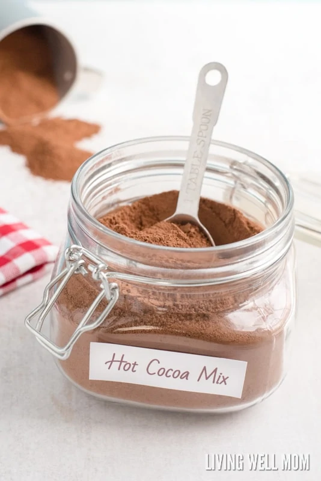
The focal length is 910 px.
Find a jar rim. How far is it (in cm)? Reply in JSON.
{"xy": [170, 249], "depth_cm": 37.4}
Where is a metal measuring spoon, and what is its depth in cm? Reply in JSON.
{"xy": [199, 143], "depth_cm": 42.4}
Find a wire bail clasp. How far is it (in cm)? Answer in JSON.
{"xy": [73, 267], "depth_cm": 39.6}
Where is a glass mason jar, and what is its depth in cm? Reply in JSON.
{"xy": [172, 288], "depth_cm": 38.5}
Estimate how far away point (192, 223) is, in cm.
44.0
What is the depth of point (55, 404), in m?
0.43
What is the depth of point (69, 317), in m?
0.40
